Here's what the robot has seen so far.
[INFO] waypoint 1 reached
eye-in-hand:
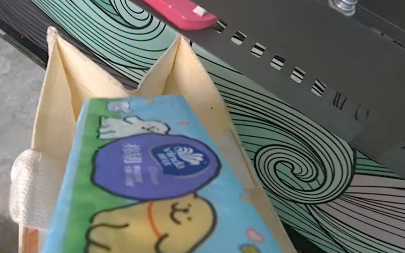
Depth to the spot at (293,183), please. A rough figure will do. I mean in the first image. 50 centimetres
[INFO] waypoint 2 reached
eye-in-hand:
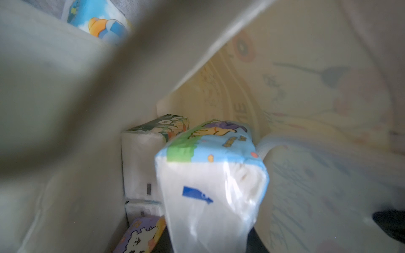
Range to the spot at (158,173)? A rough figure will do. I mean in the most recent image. 6 centimetres
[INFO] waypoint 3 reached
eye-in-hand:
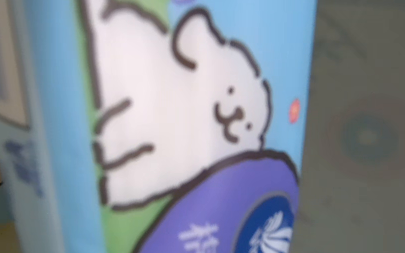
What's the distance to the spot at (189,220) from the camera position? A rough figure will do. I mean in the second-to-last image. 6 centimetres
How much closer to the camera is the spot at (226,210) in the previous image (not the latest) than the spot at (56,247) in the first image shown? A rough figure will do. 2 centimetres
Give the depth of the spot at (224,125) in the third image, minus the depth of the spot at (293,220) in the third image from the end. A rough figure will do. -49 centimetres
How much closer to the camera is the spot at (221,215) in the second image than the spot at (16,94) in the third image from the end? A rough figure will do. 44 centimetres
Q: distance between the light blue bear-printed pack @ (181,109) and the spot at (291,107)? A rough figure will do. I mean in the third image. 2 centimetres
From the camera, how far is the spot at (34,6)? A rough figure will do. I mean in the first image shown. 51 centimetres
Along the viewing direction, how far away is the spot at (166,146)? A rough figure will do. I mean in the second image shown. 6 centimetres
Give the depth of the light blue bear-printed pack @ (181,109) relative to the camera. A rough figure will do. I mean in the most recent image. 5 centimetres
